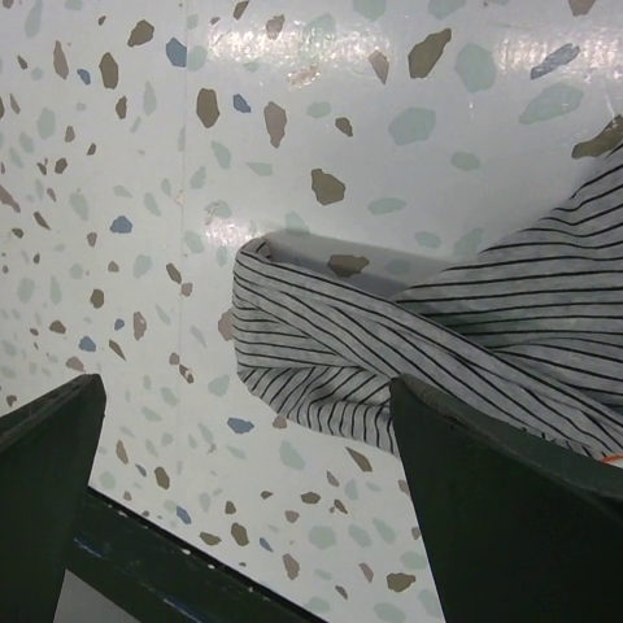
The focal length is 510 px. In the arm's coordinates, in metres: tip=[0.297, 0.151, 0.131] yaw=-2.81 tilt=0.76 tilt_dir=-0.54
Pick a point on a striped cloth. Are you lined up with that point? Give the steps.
Striped cloth: pixel (534, 331)
Spot straight below the gripper: (349, 309)
Offset right in the picture ≈ 0.069 m
Offset up in the picture ≈ -0.002 m
Picture right, in the arm's axes = (cos(yaw), sin(yaw)) = (cos(-2.81), sin(-2.81)) = (-0.946, -0.326)
Picture up, in the arm's axes = (-sin(yaw), cos(yaw)) = (0.326, -0.946)
Move = offset right · picture right + offset up · picture up = 0.069 · (-0.946, -0.326) + (-0.002) · (0.326, -0.946) = (-0.066, -0.021) m
New position = tip + move = (0.297, 0.151) + (-0.066, -0.021) = (0.231, 0.130) m
Distance to move = √((-0.066)² + (-0.021)²) = 0.069 m
Lined up (within 0.02 m)? 0.069 ≥ 0.02, so no
